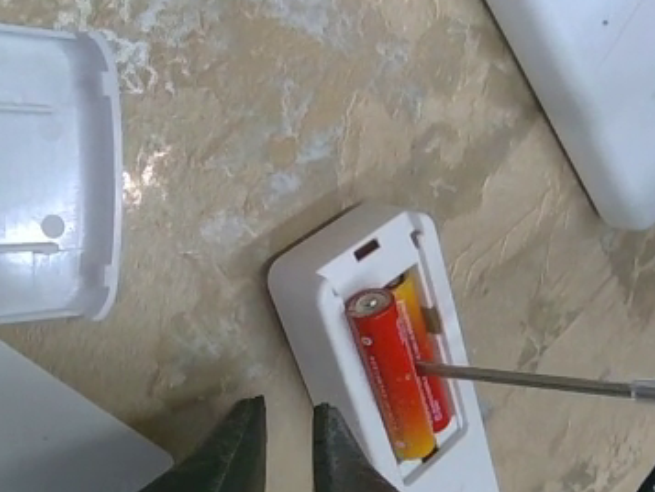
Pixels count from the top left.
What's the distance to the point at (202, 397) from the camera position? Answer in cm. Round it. 15
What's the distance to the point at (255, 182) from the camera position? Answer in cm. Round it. 15
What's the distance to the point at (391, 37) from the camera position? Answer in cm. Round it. 17
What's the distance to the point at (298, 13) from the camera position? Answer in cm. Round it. 15
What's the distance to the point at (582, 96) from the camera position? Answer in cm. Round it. 19
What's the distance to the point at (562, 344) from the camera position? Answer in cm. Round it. 24
